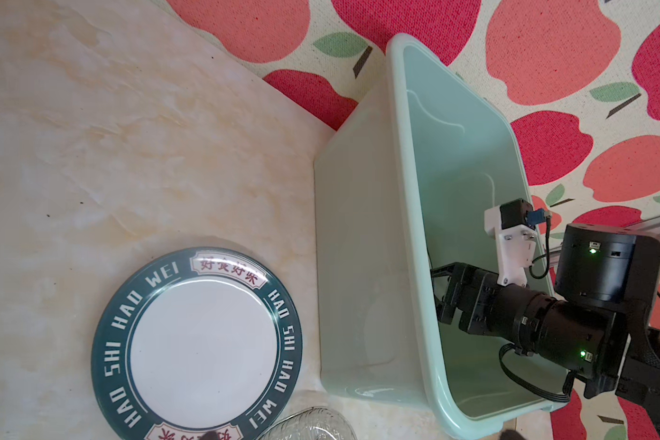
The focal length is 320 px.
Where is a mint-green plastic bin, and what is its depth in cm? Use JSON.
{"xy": [388, 214], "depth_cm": 29.3}
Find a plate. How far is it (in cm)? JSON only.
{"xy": [195, 360], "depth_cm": 30.0}
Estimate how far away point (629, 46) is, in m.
0.40
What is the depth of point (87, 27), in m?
0.32
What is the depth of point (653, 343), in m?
0.26
